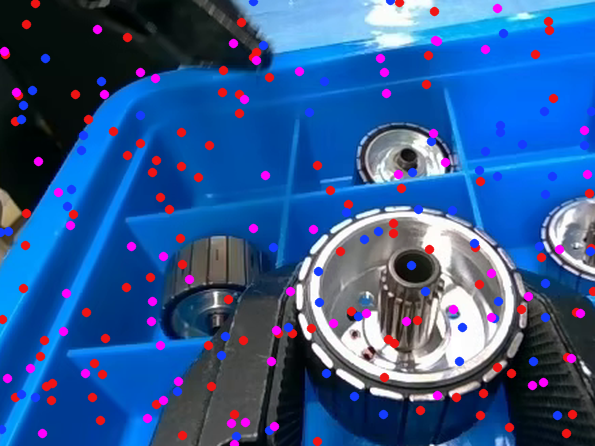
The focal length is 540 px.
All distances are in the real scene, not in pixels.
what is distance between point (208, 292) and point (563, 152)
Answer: In the real scene, point (208, 292) and point (563, 152) are separated by 12.9 centimeters, point to point.
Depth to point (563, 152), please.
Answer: Relative to the camera, point (563, 152) sits at a depth of 17.9 centimeters.
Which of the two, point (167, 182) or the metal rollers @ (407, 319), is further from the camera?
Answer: Comparing how far point (167, 182) and the metal rollers @ (407, 319) are from the camera, the farther is point (167, 182).
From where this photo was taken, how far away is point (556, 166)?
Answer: The z-distance from the camera to point (556, 166) is 14.3 centimeters.
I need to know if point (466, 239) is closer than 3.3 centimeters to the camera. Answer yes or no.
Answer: No.
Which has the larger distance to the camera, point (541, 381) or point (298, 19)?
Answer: In terms of distance to the camera, between point (541, 381) and point (298, 19) the larger belongs to point (298, 19).
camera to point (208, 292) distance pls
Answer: Point (208, 292) sits 14.0 centimeters from the camera.
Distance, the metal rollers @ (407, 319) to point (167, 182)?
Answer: The real-world distance between the metal rollers @ (407, 319) and point (167, 182) is approximately 12.8 centimeters.
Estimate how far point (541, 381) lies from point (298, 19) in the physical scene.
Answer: In the real scene, point (298, 19) and point (541, 381) are separated by 32.2 centimeters, point to point.
